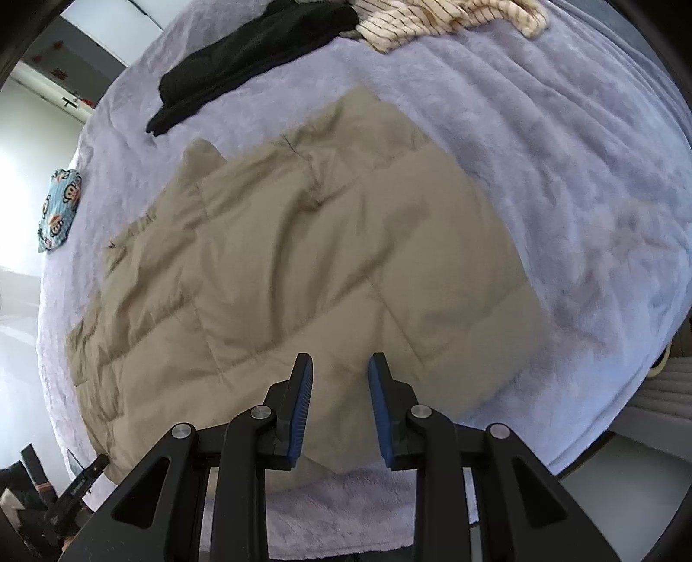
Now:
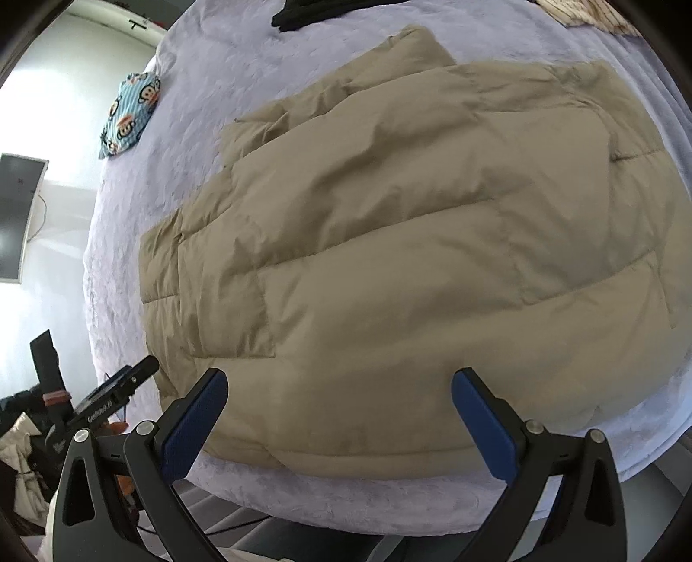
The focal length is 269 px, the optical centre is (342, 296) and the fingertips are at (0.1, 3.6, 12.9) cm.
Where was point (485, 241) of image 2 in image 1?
[186, 332]
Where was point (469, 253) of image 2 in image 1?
[179, 342]
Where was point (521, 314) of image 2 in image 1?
[218, 378]
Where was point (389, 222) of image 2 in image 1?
[148, 330]
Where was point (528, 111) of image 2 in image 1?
[238, 205]
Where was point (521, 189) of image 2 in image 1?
[200, 290]
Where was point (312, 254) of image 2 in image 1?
[128, 351]
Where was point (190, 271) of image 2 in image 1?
[91, 363]
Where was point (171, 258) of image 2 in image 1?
[83, 353]
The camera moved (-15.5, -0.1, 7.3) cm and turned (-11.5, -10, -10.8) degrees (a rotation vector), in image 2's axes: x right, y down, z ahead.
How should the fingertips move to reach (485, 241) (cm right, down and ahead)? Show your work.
Same point in image 1: (186, 332)
Lens distortion: too large to triangulate
Depth by eye ≈ 12.0 cm
Right of the camera ≈ 7.2 cm
Down from the camera ≈ -2.8 cm
From the fingertips = (right, down, depth) - fingertips = (7.2, -2.8, 12.0) - (0.1, 3.6, 12.9) = (7.1, -6.4, -0.9) cm
If I closed now, would that point be between the fingertips? no
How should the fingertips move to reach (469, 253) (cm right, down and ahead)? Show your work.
Same point in image 1: (179, 342)
Lens distortion: too large to triangulate
Depth by eye ≈ 12.2 cm
Right of the camera ≈ 6.3 cm
Down from the camera ≈ -2.1 cm
From the fingertips = (right, down, depth) - fingertips = (6.3, -2.1, 12.2) - (0.1, 3.6, 12.9) = (6.2, -5.7, -0.7) cm
If I closed now, would that point be between the fingertips? no
